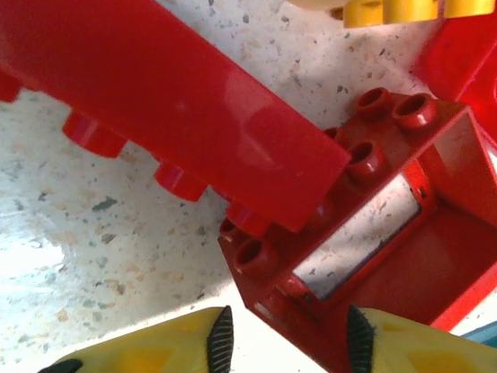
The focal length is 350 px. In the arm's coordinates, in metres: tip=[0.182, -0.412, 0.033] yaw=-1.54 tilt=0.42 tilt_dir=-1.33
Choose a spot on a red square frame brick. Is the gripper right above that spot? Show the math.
Red square frame brick: at (403, 223)
Going straight down, the gripper lands at: (288, 321)
Error right in the image ≈ 0.051 m
Error up in the image ≈ 0.011 m
Image right, in the arm's axes = (cos(yaw), sin(yaw)) = (cos(-1.54), sin(-1.54)) = (0.031, -1.000)
Image up, in the arm's axes = (-sin(yaw), cos(yaw)) = (1.000, 0.031)
Move = error right * image right + error up * image up = 0.051 * (0.031, -1.000) + 0.011 * (1.000, 0.031) = (0.013, -0.051) m
New position = tip + move = (0.182, -0.412) + (0.013, -0.051) = (0.195, -0.463) m
Distance to move = sqrt(0.013^2 + (-0.051)^2) = 0.053 m
Lined up (within 0.02 m)? 0.053 >= 0.02, so no
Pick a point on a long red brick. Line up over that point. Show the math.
Long red brick: at (159, 98)
Going straight down, the gripper lands at: (288, 321)
Error right in the image ≈ -0.025 m
Error up in the image ≈ 0.061 m
Image right, in the arm's axes = (cos(yaw), sin(yaw)) = (cos(-1.54), sin(-1.54)) = (0.031, -1.000)
Image up, in the arm's axes = (-sin(yaw), cos(yaw)) = (1.000, 0.031)
Move = error right * image right + error up * image up = -0.025 * (0.031, -1.000) + 0.061 * (1.000, 0.031) = (0.060, 0.027) m
New position = tip + move = (0.182, -0.412) + (0.060, 0.027) = (0.242, -0.385) m
Distance to move = sqrt(0.060^2 + 0.027^2) = 0.066 m
Lined up to begin with (within 0.02 m)? 0.066 >= 0.02, so no
